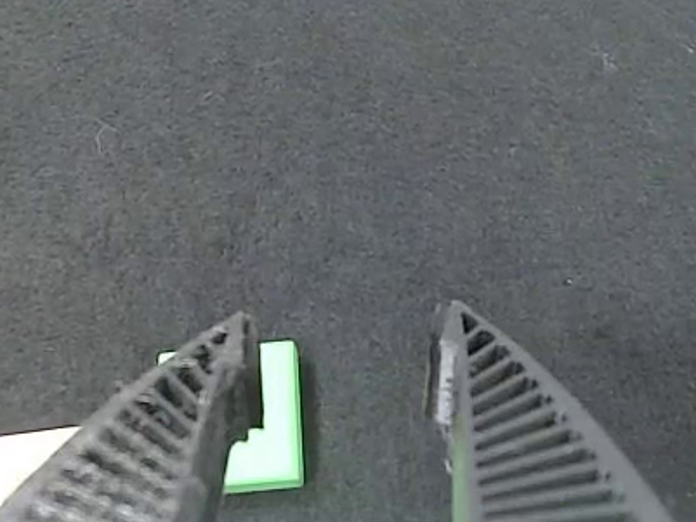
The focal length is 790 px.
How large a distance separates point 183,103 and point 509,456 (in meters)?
0.183

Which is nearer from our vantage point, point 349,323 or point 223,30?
point 349,323

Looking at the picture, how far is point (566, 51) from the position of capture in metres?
0.258

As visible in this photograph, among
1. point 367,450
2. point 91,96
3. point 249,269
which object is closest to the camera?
point 367,450

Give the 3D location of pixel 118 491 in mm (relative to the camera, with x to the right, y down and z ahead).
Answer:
(-26, 26, 90)

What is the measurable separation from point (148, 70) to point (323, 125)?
63 mm

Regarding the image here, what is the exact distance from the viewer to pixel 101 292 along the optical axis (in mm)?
220

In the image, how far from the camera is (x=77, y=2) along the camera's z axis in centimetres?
27.3

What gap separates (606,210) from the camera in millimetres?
230

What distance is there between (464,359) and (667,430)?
0.105m

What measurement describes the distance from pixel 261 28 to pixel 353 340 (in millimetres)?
118

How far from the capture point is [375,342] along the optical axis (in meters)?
0.211

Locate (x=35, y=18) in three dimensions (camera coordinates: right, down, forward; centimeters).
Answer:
(-10.9, -8.4, 26.9)

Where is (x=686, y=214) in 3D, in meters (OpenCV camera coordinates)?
(0.096, -0.013, 0.228)

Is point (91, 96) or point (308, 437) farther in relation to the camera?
point (91, 96)

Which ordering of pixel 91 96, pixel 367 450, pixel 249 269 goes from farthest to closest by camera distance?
pixel 91 96, pixel 249 269, pixel 367 450

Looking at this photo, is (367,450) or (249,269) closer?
(367,450)

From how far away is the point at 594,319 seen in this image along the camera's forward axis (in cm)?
21.3

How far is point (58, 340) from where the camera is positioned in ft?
0.700

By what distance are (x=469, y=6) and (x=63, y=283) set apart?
0.526ft

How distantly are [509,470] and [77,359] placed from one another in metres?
0.145

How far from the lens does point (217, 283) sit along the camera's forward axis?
220mm

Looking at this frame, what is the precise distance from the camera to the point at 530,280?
0.219 m
